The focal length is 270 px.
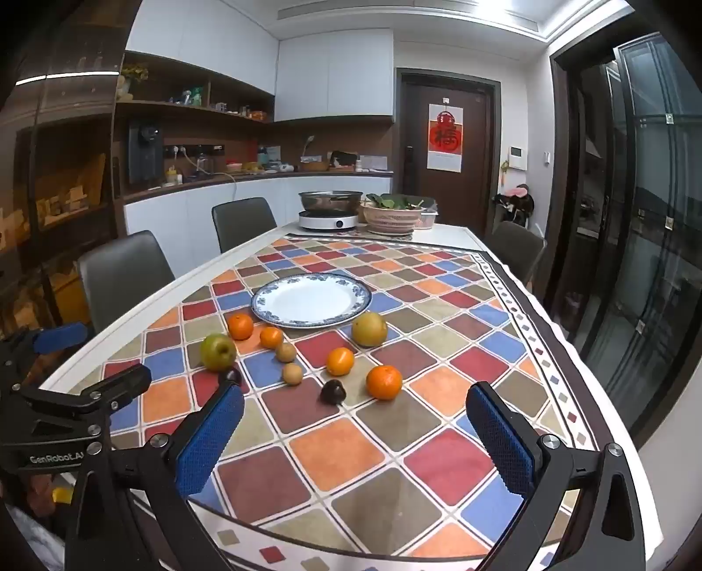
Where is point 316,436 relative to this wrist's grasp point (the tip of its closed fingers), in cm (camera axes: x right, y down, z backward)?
(-3.9, 9.3, -10.9)

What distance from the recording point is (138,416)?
0.221 metres

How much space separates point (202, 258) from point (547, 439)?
1.528 metres

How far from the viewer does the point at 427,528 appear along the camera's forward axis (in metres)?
0.152

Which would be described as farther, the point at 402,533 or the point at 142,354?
the point at 142,354

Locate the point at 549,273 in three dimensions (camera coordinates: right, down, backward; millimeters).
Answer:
(1499, -226, -1694)

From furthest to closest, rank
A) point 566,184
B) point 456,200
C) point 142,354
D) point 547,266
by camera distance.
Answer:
point 456,200 > point 547,266 > point 566,184 > point 142,354

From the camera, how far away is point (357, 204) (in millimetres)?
1040

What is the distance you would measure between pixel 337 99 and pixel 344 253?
1.748 m

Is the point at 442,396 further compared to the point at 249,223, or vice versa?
the point at 249,223

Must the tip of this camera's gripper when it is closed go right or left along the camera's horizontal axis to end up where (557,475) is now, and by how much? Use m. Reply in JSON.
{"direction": "right", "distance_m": 0.054}

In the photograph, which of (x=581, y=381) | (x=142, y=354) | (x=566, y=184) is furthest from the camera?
(x=566, y=184)

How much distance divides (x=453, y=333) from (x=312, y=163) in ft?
7.104

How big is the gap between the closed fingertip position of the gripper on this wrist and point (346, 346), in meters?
0.247

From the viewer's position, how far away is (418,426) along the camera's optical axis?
0.251 m

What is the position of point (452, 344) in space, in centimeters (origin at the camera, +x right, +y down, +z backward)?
(14.6, 6.2, -38.4)

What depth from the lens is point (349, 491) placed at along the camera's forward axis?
0.611 ft

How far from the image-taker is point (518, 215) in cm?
185.1

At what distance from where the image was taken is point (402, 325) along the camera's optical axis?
42.7cm

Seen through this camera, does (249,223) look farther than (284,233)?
Yes

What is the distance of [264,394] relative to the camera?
0.935 ft

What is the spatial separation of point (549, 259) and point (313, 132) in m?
2.280

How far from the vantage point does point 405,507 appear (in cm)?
17.1

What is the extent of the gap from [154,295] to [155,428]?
40.5cm

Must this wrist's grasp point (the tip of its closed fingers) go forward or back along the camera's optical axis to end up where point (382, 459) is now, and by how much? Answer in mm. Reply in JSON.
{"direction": "forward", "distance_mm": 88}

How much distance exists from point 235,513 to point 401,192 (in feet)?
8.504

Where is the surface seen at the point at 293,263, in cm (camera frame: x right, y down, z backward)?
(-15.9, -10.1, -68.5)
